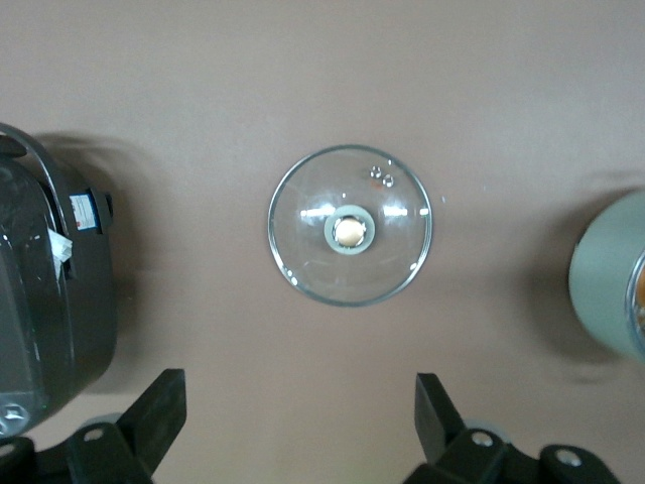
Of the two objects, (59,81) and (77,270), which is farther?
(59,81)

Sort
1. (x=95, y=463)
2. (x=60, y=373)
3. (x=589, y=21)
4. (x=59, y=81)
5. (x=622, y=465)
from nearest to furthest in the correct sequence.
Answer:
(x=95, y=463) < (x=60, y=373) < (x=589, y=21) < (x=59, y=81) < (x=622, y=465)

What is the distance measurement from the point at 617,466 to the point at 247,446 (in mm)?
599

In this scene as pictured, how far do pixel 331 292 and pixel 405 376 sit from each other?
0.589ft

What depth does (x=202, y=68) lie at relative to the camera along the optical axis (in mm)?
553

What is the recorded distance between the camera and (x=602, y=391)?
0.605m

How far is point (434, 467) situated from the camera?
87 mm

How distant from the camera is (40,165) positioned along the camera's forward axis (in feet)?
1.479

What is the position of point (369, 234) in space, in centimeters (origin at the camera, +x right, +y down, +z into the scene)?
(6.1, -1.7, 54.8)

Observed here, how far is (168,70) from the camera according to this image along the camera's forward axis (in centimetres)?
55.6

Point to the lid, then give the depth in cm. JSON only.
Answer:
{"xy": [350, 225], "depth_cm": 52.6}

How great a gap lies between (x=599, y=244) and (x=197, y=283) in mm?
567

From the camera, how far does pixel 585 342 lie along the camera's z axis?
59.3 centimetres

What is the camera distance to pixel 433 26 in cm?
53.2

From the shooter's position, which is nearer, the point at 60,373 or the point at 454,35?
the point at 60,373

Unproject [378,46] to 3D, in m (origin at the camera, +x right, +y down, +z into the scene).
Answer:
(0.073, -0.277, 0.539)

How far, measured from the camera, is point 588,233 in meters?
0.535

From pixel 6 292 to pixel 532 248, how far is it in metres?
0.672
